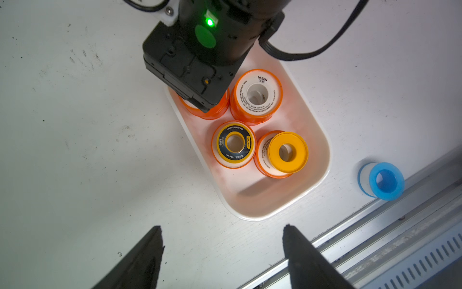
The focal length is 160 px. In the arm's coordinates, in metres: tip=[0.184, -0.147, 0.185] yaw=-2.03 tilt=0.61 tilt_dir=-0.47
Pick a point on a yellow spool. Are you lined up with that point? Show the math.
Yellow spool: at (287, 149)
Spot straight below the gripper: (228, 191)
Gap right in the image ≈ 0.091 m
Gap up in the image ≈ 0.060 m
Image right, in the arm's axes = (cos(yaw), sin(yaw)) = (cos(-2.03), sin(-2.03)) = (-0.443, -0.896)
Image up, in the arm's axes = (-sin(yaw), cos(yaw)) = (0.896, -0.443)
Move = gap right * image right + gap up * image up = 0.091 * (-0.443, -0.896) + 0.060 * (0.896, -0.443) = (0.013, -0.108) m
Goal = tip + move = (0.184, -0.147) + (0.013, -0.108) = (0.197, -0.255) m
Distance to move = sqrt(0.013^2 + (-0.108)^2) = 0.109 m
Lined up (within 0.02 m)? 0.109 >= 0.02, so no
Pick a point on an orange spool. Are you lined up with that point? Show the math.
Orange spool: at (257, 91)
Spot straight below the gripper: (228, 191)
Gap right in the image ≈ 0.046 m
Gap up in the image ≈ 0.142 m
Image right, in the arm's axes = (cos(yaw), sin(yaw)) = (cos(-2.03), sin(-2.03)) = (-0.443, -0.896)
Image up, in the arm's axes = (-sin(yaw), cos(yaw)) = (0.896, -0.443)
Move = gap right * image right + gap up * image up = 0.046 * (-0.443, -0.896) + 0.142 * (0.896, -0.443) = (0.107, -0.104) m
Goal = tip + move = (0.184, -0.147) + (0.107, -0.104) = (0.291, -0.251) m
Distance to move = sqrt(0.107^2 + (-0.104)^2) = 0.149 m
Lined up (within 0.02 m)? 0.149 >= 0.02, so no
